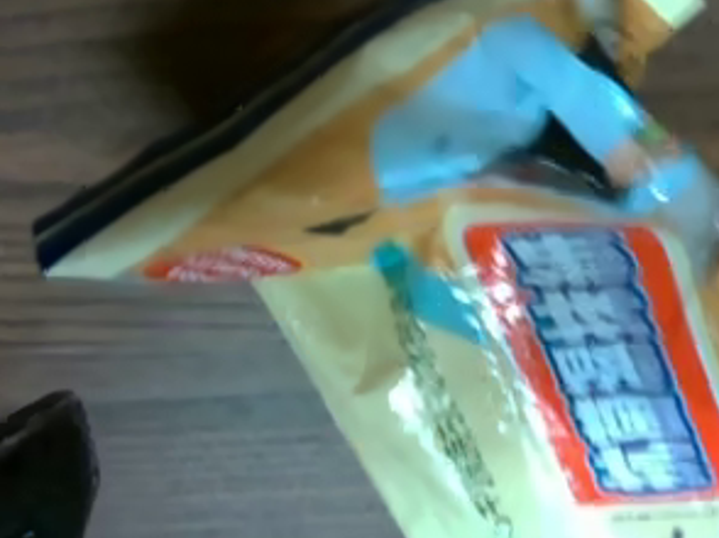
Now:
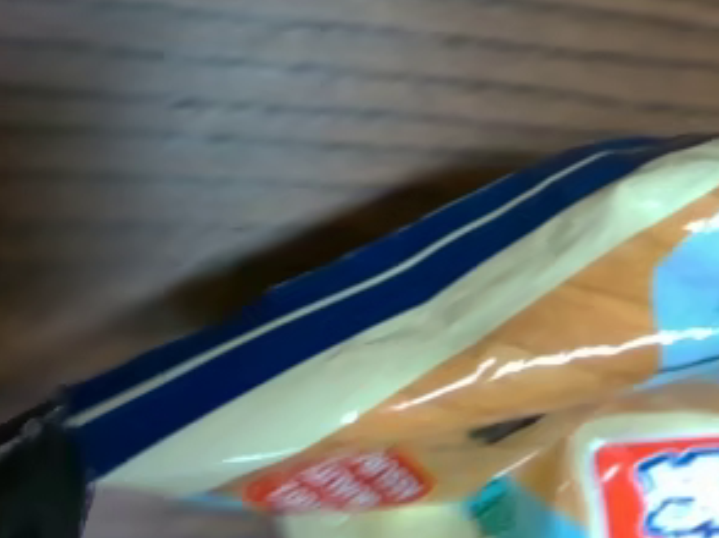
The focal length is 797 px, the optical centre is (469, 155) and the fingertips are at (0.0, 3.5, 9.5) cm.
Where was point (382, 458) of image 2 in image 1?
[243, 250]
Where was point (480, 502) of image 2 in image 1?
[388, 263]
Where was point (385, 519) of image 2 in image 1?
[314, 278]
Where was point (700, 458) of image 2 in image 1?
[546, 237]
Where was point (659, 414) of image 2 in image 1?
[493, 205]
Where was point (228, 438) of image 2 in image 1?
[108, 249]
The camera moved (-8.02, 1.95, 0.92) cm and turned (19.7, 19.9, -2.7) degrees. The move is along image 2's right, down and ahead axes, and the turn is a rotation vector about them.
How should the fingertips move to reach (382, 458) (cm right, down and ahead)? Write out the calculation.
In image 1: (243, 250)
Lens distortion: small
Corrected for the turn = (243, 250) rotated by (-19.7, -19.9, 2.7) degrees = (-175, 585)
Disparity in x = -175 - 382 = -557 px
Pixels from centre = -175 - 469 = -644 px
Depth = (focal length × move right - pixels from centre × move ahead) / disparity = (797 × (-8.02) - (-644) × 0.92) / (-557) = (-6391.94 - (-592.48)) / (-557) = -5799.46 / (-557) = 10.4 cm
Right of the camera = (x - centre x) × depth / focal length = (382 - 469) × 10.4 / 797 = -1.1 cm
Down from the camera = (y - centre y) × depth / focal length = (458 - 155) × 10.4 / 797 = 4.0 cm
Offset = (right, down, depth) - fingertips = (-1.1, 4.0, 10.4) - (0.0, 3.5, 9.5) = (-1.1, 0.5, 0.9) cm
Between the fingers? maybe
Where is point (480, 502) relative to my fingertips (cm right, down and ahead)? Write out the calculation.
In image 1: (388, 263)
Lens distortion: small
Corrected for the turn = (388, 263) rotated by (-19.7, -19.9, 2.7) degrees = (38, 590)
Disparity in x = 38 - 480 = -442 px
Pixels from centre = 38 - 469 = -431 px
Depth = (focal length × move right - pixels from centre × move ahead) / disparity = (797 × (-8.02) - (-431) × 0.92) / (-442) = (-6391.94 - (-396.52)) / (-442) = -5995.42 / (-442) = 13.6 cm
Right of the camera = (x - centre x) × depth / focal length = (480 - 469) × 13.6 / 797 = 0.2 cm
Down from the camera = (y - centre y) × depth / focal length = (502 - 155) × 13.6 / 797 = 5.9 cm
Offset = (right, down, depth) - fingertips = (0.2, 5.9, 13.6) - (0.0, 3.5, 9.5) = (0.2, 2.4, 4.1) cm
Between the fingers? no
